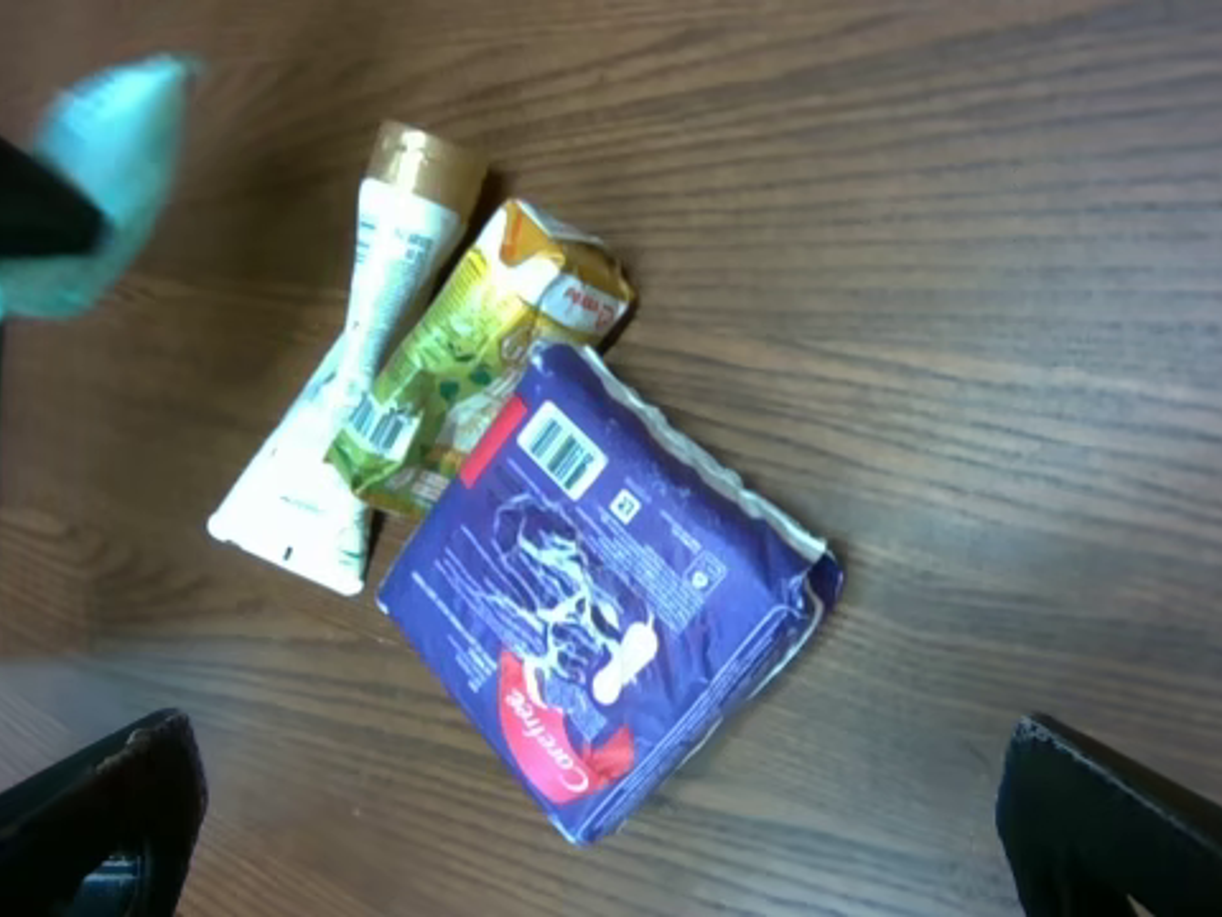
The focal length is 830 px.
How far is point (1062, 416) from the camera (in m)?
0.26
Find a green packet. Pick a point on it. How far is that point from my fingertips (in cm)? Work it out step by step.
Where the fingertips would meet: at (594, 757), depth ~ 9.5 cm
Green packet: at (538, 289), depth ~ 29.8 cm
Ahead = object depth - fingertip depth = 29.8 - 9.5 = 20.3 cm
Right of the fingertips ~ -2.0 cm
Down from the fingertips ~ -9.4 cm
Total distance = sqrt(ahead**2 + right**2 + down**2) = sqrt(20.3**2 + (-2.0)**2 + (-9.4)**2) = 22.5 cm
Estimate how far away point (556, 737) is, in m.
0.28
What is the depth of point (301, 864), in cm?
40.8
